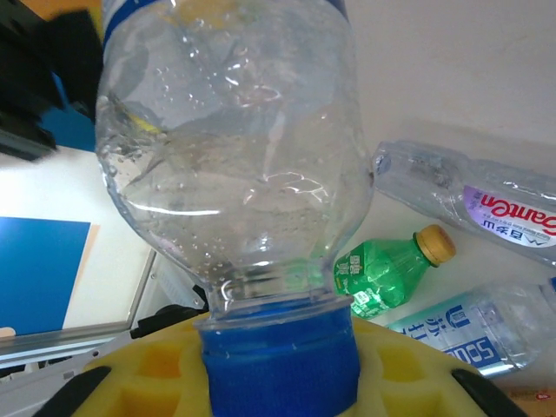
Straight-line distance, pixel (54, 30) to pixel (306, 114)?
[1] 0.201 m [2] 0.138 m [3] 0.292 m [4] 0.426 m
2
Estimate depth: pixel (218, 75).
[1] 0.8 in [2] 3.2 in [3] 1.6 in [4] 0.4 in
2
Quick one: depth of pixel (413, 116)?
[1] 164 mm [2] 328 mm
2
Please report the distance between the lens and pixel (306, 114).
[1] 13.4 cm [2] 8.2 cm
2
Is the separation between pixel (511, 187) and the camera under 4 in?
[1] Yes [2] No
2
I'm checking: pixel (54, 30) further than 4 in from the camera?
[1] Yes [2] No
1
